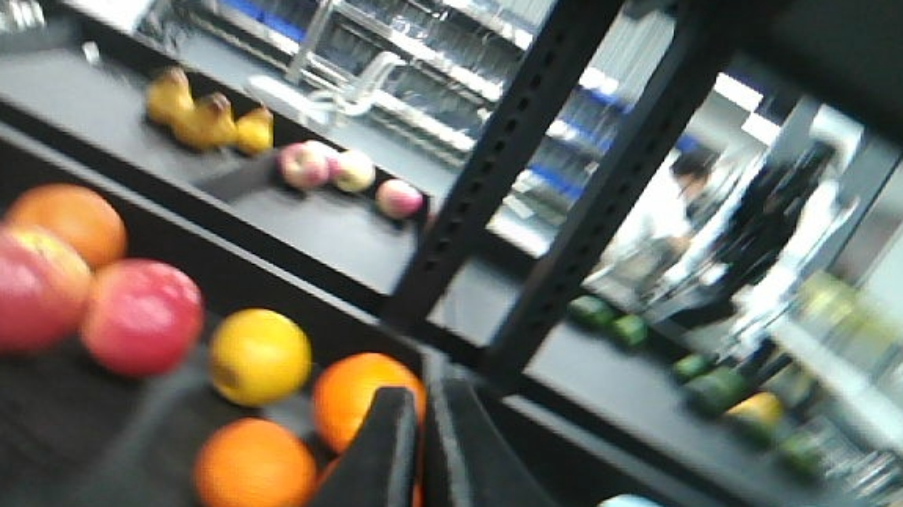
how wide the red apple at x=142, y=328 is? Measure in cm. 9 cm
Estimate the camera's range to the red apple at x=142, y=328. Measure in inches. 23 in
